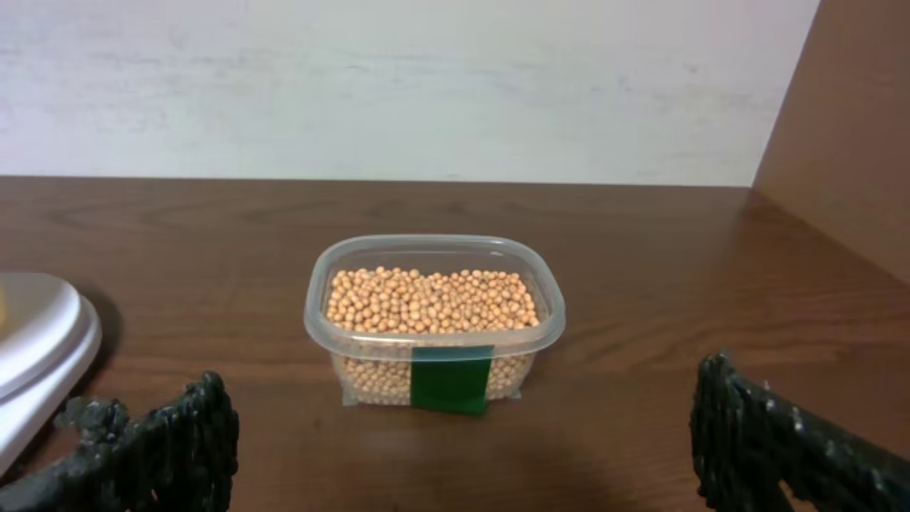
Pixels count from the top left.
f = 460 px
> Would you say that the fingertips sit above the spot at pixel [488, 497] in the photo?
yes
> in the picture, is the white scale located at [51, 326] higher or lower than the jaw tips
higher
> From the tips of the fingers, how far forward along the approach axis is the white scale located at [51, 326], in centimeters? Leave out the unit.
17.0
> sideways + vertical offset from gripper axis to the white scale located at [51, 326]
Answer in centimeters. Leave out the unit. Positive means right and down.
-25.4, 9.1
